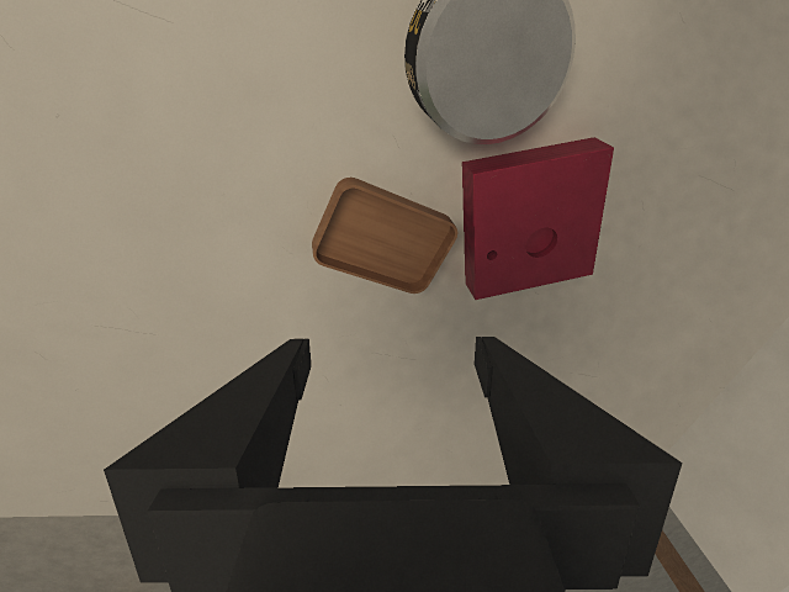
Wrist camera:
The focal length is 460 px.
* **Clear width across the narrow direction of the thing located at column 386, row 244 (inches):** 2.2 in
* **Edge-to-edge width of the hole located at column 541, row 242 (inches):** 0.9 in
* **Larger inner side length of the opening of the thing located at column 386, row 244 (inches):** 3.2 in
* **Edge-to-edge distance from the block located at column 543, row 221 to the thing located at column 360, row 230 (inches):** 0.3 in
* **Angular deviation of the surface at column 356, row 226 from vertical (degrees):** 90°
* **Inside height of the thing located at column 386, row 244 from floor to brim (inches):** 0.4 in
